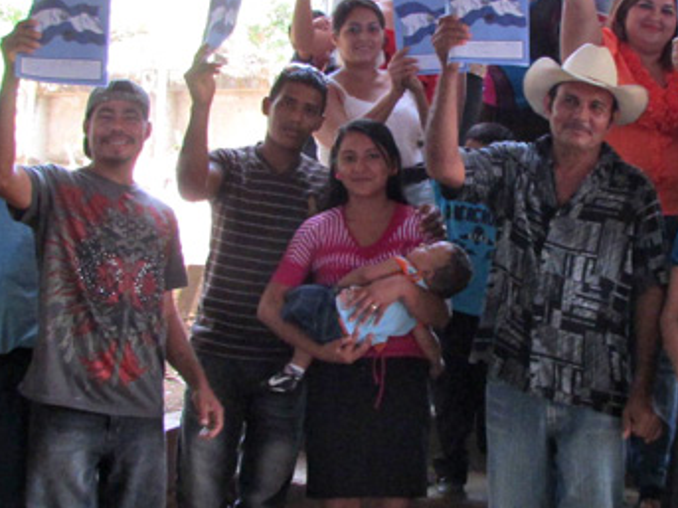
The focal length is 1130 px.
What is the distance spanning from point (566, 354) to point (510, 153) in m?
0.70

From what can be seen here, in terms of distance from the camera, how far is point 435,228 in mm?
3717

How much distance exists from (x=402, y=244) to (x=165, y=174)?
665 inches

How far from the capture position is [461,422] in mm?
4302

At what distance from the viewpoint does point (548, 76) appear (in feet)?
11.6

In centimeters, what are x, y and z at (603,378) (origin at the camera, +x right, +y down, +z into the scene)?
(79, 37, 334)

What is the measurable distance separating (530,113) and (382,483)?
172cm

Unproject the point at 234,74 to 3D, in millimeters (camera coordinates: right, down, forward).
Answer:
(-1650, -2875, 18272)

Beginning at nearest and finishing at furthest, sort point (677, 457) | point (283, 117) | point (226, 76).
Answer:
1. point (677, 457)
2. point (283, 117)
3. point (226, 76)

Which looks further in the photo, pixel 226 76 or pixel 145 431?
pixel 226 76

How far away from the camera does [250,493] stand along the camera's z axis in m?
3.92

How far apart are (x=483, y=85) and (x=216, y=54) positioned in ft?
4.56

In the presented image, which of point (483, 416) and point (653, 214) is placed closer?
point (653, 214)

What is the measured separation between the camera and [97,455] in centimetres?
368

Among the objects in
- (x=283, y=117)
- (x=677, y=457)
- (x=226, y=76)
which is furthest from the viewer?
(x=226, y=76)

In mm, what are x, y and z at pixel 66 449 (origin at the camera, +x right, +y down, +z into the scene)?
(-829, 598, 3621)

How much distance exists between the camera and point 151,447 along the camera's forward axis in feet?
12.3

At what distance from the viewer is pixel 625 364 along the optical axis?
3.37 metres

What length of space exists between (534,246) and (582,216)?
7.0 inches

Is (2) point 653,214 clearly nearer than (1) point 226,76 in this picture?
Yes

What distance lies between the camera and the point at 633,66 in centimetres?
387

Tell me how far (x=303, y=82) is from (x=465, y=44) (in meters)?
0.61

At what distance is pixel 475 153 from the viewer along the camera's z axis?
11.9 ft
